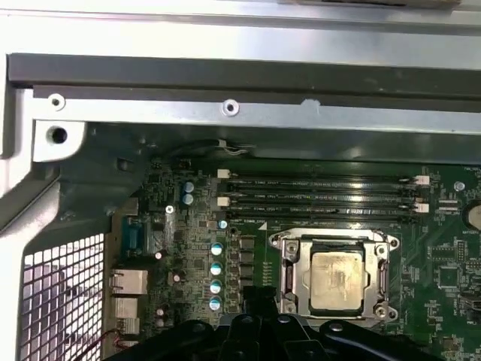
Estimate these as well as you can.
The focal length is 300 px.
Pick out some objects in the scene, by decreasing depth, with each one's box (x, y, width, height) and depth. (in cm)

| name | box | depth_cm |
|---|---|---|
| black memory slot | [223, 205, 189, 13] | 23.2 |
| black memory slot | [219, 192, 197, 13] | 23.2 |
| black memory slot | [221, 186, 196, 13] | 23.1 |
| black memory slot | [228, 173, 188, 11] | 23.1 |
| green motherboard | [135, 157, 346, 204] | 22.9 |
| silver cpu processor | [269, 228, 131, 99] | 22.4 |

